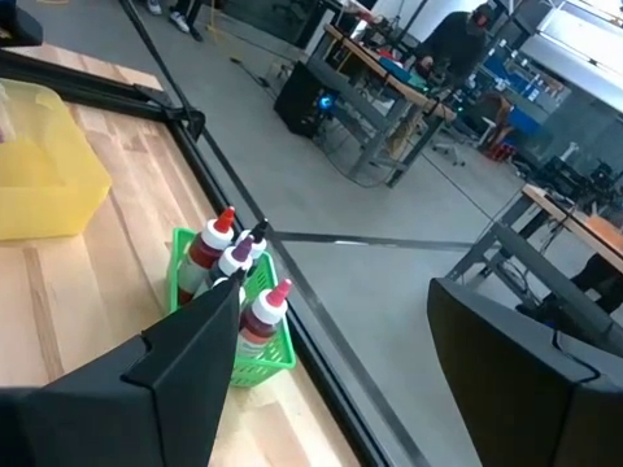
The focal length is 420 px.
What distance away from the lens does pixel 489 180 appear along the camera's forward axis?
5.191 m

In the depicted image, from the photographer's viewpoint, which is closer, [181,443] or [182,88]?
[181,443]

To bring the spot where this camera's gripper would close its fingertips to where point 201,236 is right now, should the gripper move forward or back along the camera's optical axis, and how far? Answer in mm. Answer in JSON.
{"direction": "forward", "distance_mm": 282}

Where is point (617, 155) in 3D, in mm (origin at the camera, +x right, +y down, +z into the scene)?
(3080, -791, 4248)

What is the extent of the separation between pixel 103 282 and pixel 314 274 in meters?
1.824

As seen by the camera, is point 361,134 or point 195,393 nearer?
point 195,393

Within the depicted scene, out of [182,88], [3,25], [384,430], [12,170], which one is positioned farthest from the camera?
[182,88]

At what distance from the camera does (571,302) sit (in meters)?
2.347

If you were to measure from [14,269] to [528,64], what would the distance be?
18.237ft

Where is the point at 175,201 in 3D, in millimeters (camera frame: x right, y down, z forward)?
(-180, -42, 556)

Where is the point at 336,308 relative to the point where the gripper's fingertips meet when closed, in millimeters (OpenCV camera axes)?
(114, 346, 1955)

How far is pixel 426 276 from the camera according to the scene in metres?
2.870

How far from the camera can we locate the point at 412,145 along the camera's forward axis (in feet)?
12.314

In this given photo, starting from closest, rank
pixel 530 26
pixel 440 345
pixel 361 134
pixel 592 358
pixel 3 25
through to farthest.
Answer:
pixel 592 358 < pixel 440 345 < pixel 3 25 < pixel 361 134 < pixel 530 26

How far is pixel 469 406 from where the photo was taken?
0.285ft

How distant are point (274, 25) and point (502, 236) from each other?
3710 millimetres

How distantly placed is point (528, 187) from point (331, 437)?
263.9cm

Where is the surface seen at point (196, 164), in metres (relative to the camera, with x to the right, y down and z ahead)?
(-0.175, -0.106, 0.638)

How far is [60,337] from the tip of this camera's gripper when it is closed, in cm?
31.8

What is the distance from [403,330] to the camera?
2223 mm

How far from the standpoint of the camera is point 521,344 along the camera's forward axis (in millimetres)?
71

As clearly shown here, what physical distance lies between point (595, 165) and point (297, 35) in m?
3.614

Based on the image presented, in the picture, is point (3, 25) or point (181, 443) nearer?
point (181, 443)

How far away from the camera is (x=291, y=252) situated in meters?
2.233

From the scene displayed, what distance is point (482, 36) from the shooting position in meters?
3.272

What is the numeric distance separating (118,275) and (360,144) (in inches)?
139.13

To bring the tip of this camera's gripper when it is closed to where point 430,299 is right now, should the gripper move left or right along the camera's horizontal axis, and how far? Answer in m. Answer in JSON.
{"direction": "right", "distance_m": 0.022}
